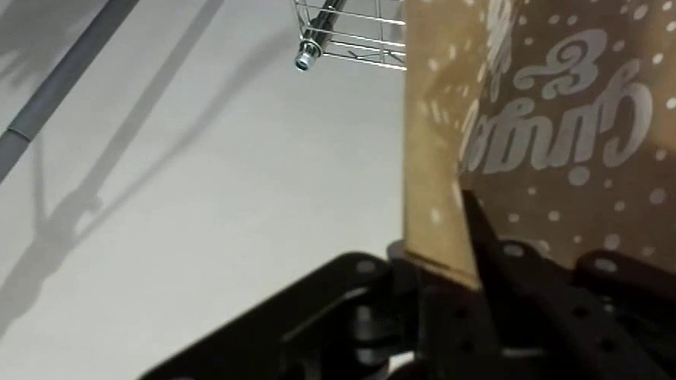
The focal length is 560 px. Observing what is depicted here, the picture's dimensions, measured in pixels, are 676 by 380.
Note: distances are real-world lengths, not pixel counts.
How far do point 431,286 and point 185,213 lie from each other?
0.637 metres

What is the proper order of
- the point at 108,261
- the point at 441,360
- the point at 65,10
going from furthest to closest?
the point at 65,10 → the point at 108,261 → the point at 441,360

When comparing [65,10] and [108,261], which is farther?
[65,10]

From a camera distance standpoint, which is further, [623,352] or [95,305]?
[95,305]

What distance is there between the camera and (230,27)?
34.94 inches

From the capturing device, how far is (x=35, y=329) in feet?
2.162

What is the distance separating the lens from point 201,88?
2.707 feet

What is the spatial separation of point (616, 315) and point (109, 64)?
906mm

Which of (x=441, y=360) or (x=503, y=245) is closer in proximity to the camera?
(x=441, y=360)

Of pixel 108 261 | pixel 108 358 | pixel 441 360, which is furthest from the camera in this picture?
pixel 108 261

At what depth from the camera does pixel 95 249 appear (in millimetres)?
704

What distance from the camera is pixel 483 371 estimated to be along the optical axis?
0.267ft

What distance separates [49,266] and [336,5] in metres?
0.475

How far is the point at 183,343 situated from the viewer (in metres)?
0.619

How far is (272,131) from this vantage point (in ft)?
2.492

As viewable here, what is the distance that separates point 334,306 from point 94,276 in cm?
65.1

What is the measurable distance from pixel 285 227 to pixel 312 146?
12.2cm

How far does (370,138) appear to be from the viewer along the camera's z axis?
28.50 inches

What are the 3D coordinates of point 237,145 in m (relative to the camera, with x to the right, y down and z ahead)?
(-0.136, -0.061, 0.757)

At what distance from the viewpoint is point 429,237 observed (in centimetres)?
12.9

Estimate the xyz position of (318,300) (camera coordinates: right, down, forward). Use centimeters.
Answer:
(-0.4, 2.1, 10.8)

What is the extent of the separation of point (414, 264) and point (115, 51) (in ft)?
2.927

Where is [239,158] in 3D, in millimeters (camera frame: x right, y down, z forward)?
(-131, -43, 744)
